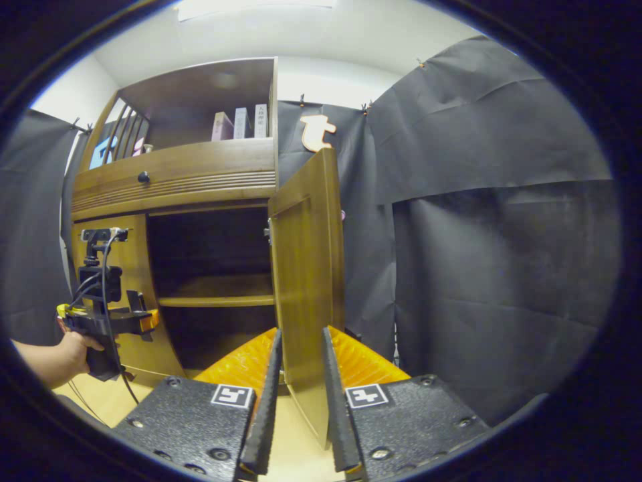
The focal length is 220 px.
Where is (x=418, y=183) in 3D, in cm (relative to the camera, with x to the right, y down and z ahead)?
(39.4, -26.2, 76.4)

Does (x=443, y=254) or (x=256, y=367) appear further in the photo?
(x=443, y=254)

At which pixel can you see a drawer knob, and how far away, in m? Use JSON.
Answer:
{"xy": [143, 177], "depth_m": 0.308}

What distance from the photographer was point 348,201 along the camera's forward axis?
1073 millimetres

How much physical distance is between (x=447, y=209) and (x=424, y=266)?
0.875 ft

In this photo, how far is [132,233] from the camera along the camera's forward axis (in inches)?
12.37

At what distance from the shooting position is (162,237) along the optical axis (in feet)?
2.038

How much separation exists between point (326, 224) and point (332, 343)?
86mm

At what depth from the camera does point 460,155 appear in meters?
0.564

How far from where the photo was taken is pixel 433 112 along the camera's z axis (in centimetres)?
62.6

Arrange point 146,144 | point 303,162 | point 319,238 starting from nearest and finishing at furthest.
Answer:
1. point 319,238
2. point 146,144
3. point 303,162

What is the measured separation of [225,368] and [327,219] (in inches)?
4.55

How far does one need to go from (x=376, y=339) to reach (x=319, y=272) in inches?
44.61

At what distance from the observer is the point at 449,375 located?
0.530 m

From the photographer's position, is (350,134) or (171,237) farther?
(350,134)

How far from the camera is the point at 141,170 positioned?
317 mm

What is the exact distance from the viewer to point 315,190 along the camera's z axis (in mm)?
155

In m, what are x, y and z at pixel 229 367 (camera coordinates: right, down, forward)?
(-0.043, 0.071, 0.080)
